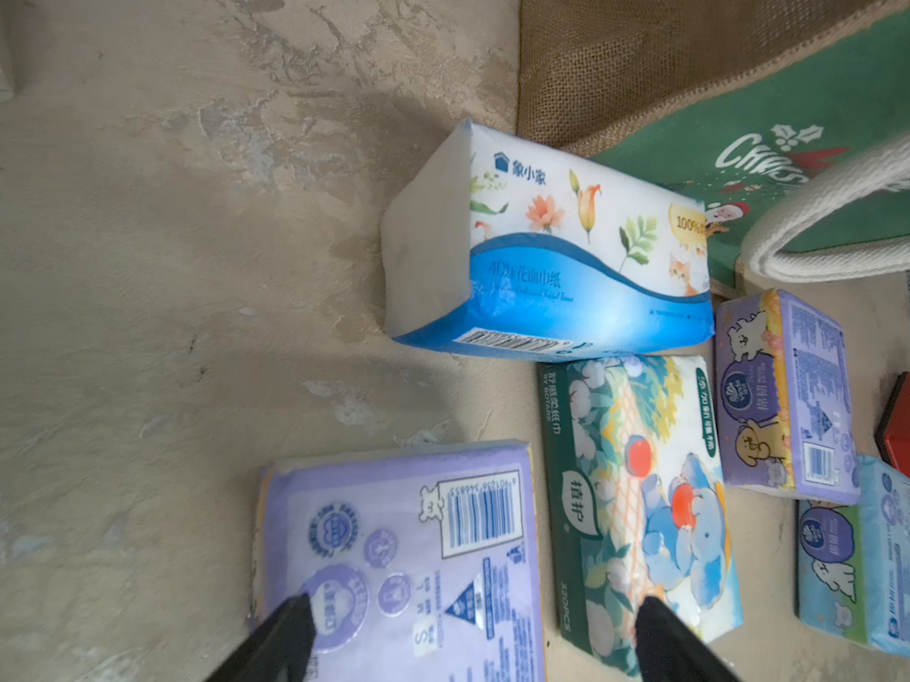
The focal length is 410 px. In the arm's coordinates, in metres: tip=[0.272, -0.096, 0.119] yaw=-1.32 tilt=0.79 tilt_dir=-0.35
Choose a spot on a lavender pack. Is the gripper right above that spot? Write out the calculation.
Lavender pack: pixel (393, 522)
Where the gripper would land: (410, 537)
Gap right in the image ≈ -0.005 m
Gap up in the image ≈ 0.004 m
Image right, in the arm's axes = (cos(yaw), sin(yaw)) = (cos(-1.32), sin(-1.32)) = (0.248, -0.969)
Image up, in the arm's axes = (-sin(yaw), cos(yaw)) = (0.969, 0.248)
Move = gap right · image right + gap up · image up = -0.005 · (0.248, -0.969) + 0.004 · (0.969, 0.248) = (0.003, 0.006) m
New position = tip + move = (0.272, -0.096) + (0.003, 0.006) = (0.275, -0.090) m
Distance to move = √(0.003² + 0.006²) = 0.007 m
Lined up (within 0.02 m)? 0.007 < 0.02, so yes
